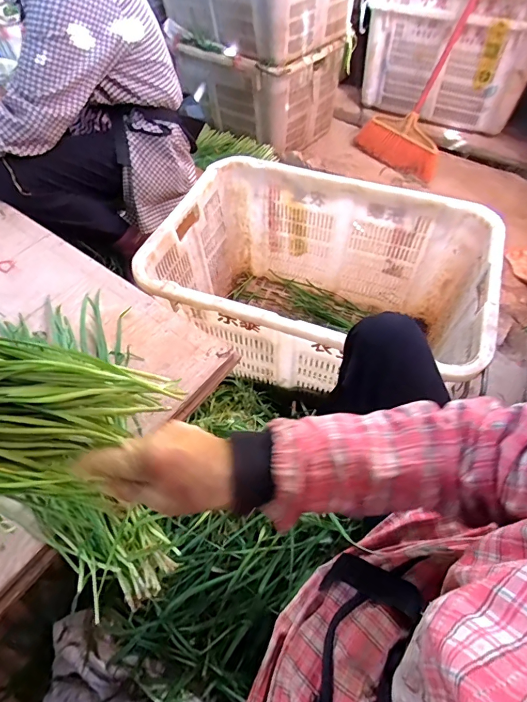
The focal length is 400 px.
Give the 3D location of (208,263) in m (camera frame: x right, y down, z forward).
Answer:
(-0.142, -0.228, 1.042)

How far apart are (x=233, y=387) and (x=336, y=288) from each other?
0.456m

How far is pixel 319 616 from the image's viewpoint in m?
0.399

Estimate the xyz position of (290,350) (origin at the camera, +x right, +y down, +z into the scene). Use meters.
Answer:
(0.051, 0.000, 0.770)

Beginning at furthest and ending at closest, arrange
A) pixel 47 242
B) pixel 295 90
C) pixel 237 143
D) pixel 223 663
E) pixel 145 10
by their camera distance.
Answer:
1. pixel 237 143
2. pixel 295 90
3. pixel 145 10
4. pixel 47 242
5. pixel 223 663

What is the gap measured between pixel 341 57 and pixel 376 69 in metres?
0.197

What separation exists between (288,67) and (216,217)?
2.145ft

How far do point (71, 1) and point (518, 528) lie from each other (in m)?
1.023

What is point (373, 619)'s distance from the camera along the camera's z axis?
0.343 meters

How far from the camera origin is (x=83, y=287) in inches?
27.16

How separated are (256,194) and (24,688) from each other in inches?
43.42

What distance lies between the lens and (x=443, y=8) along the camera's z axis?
1.360 meters

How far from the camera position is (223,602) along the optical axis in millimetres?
560

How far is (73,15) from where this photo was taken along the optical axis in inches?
28.90

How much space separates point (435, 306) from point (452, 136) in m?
0.907

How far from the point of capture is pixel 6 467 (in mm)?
307

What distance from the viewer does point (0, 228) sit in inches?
30.52

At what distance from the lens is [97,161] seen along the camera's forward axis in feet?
2.976

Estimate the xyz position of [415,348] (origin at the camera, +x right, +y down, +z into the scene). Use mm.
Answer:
(204, -3, 537)

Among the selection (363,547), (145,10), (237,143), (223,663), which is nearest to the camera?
(363,547)

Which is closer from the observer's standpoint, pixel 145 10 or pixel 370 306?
pixel 145 10

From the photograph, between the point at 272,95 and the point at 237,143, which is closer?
the point at 272,95

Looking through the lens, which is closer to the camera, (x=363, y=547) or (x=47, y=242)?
(x=363, y=547)
